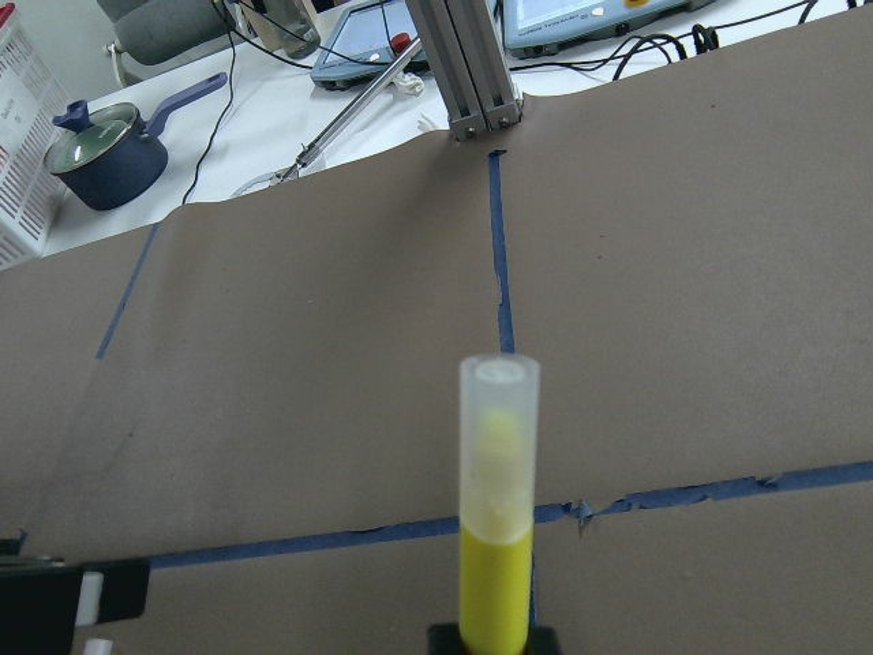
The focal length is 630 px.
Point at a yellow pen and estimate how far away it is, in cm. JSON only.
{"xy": [498, 382], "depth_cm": 13.0}
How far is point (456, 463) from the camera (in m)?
0.398
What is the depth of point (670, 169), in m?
0.487
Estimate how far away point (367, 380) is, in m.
0.467
